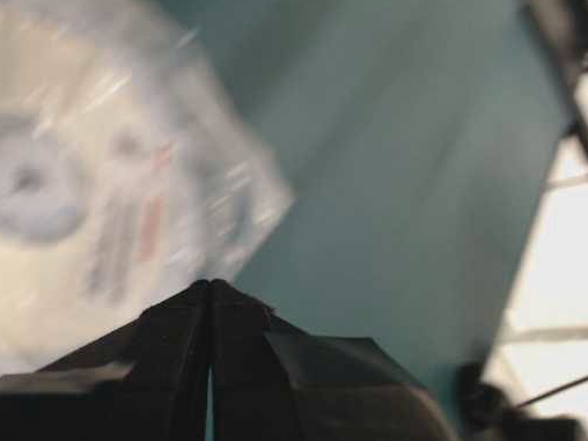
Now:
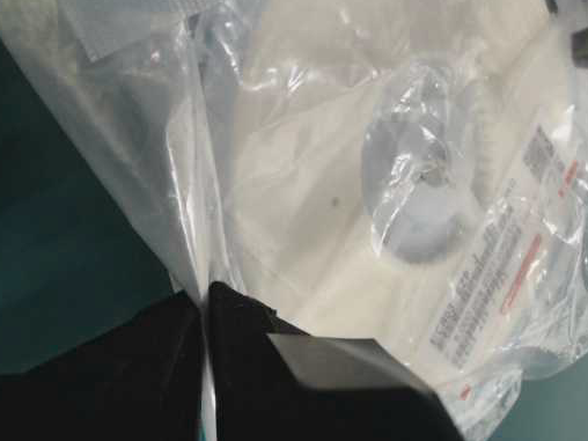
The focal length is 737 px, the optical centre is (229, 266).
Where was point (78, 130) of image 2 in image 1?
out of view
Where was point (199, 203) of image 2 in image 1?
out of view
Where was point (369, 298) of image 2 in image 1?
[45, 271]
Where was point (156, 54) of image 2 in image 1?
out of view
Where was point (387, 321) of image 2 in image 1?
[67, 283]
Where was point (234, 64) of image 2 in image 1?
out of view
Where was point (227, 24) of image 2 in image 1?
out of view
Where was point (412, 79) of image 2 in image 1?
[30, 118]
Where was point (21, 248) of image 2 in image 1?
out of view
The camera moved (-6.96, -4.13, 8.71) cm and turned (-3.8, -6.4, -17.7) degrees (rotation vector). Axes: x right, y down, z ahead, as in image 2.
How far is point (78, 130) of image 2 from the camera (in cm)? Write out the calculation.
Same point in image 1: out of view, so can't triangulate
Depth by eye ≈ 15.8 cm
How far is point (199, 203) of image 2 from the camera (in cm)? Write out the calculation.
Same point in image 1: out of view, so can't triangulate
Depth by eye ≈ 16.2 cm
